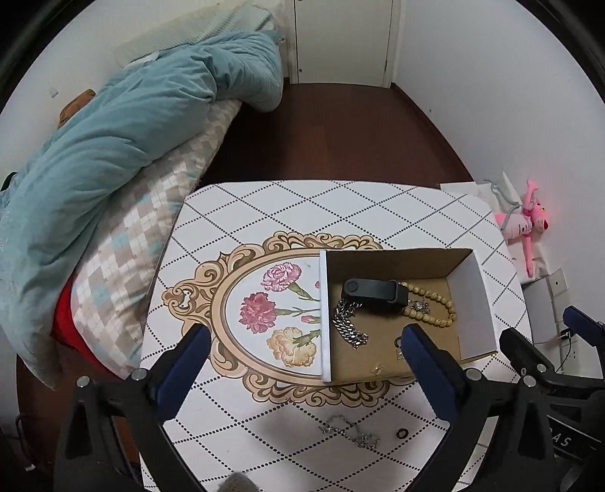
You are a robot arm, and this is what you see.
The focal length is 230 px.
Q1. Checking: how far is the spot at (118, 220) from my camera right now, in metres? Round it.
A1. 0.29 m.

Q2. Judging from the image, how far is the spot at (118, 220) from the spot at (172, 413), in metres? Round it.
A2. 0.37 m.

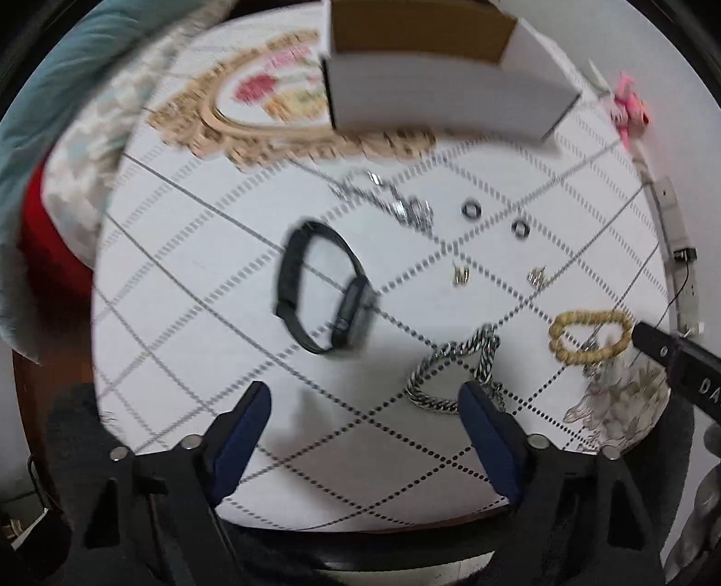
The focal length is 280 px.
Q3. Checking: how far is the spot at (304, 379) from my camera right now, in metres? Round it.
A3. 0.16 m.

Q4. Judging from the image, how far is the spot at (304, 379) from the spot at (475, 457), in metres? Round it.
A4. 0.12 m.

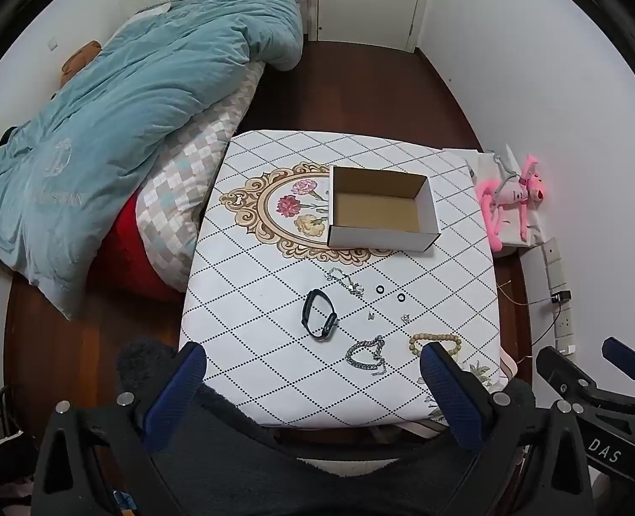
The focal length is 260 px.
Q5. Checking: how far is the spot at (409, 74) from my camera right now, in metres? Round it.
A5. 1.49 m.

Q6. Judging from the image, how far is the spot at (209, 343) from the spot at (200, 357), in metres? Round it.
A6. 0.31 m.

